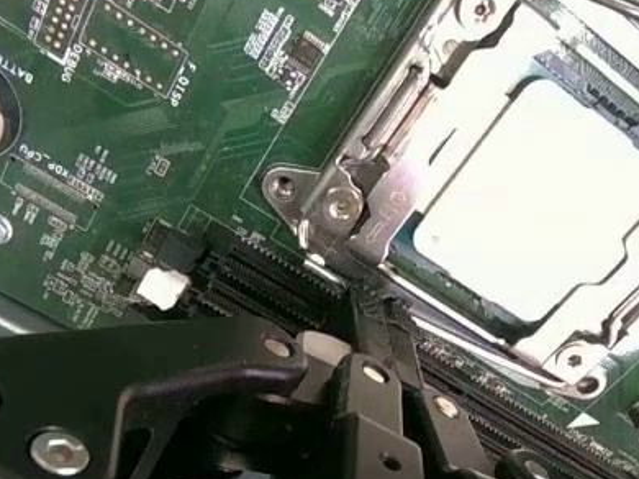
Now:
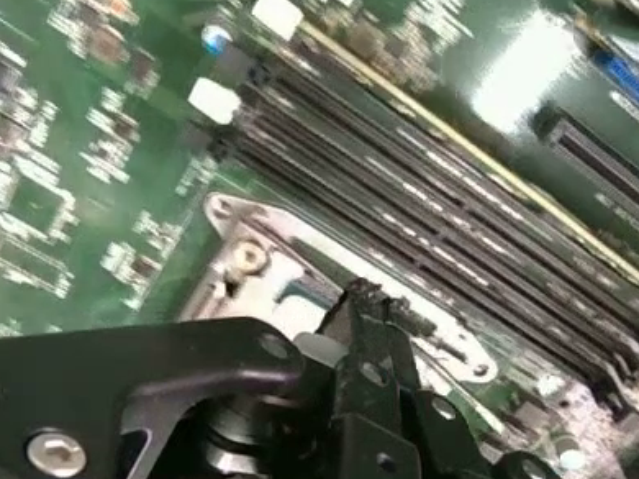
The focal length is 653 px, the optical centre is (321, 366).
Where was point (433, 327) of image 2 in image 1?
out of view
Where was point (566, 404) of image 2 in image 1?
out of view
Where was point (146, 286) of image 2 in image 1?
[302, 82]
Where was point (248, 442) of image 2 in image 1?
moved
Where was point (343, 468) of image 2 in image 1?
on the gripper
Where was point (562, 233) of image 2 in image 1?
out of view
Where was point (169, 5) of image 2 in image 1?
out of view
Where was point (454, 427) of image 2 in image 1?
on the gripper
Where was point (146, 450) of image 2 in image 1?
on the gripper
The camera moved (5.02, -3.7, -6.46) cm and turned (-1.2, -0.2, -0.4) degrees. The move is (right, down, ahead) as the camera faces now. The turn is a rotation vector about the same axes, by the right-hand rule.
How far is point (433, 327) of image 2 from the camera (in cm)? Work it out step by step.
Same point in image 1: out of view, so can't triangulate
Estimated depth: about 19.8 cm
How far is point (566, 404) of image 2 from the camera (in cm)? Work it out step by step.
Same point in image 1: out of view, so can't triangulate
Estimated depth: about 21.4 cm
